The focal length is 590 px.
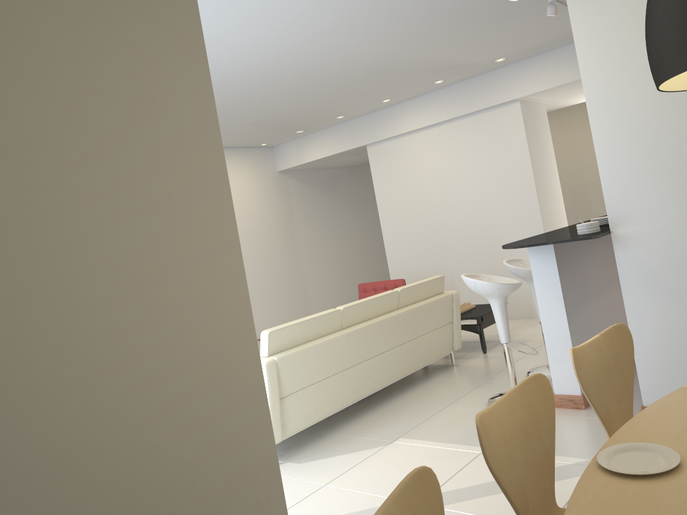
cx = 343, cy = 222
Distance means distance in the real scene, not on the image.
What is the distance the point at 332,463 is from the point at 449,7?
3672 millimetres

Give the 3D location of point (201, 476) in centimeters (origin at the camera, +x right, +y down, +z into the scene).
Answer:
(-43, 77, 179)

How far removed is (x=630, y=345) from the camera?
2.54 meters

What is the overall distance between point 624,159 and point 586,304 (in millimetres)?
1269

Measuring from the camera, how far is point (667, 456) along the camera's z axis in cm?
162

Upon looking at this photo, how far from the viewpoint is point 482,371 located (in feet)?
18.2

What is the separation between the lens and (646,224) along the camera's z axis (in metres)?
3.60

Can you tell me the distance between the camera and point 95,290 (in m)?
1.63

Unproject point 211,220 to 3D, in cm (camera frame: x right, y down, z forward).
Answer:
(-43, -1, 196)

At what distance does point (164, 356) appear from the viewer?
176cm

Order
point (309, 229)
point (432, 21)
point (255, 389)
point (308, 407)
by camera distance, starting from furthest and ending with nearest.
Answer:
point (309, 229) → point (432, 21) → point (308, 407) → point (255, 389)

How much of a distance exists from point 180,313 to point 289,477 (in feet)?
8.04

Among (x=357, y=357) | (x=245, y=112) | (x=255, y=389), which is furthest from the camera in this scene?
(x=245, y=112)

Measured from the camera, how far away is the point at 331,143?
9385mm

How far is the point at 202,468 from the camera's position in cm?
180

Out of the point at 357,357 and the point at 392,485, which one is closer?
the point at 392,485

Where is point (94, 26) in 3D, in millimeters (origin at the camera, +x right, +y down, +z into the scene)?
(-732, -577, 1749)

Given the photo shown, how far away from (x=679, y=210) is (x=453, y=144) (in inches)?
186

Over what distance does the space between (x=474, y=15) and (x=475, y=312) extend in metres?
2.99

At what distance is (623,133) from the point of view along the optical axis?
11.9ft

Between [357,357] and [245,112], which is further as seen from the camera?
[245,112]

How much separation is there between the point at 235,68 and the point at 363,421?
132 inches

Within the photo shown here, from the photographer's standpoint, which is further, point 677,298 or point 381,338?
point 381,338
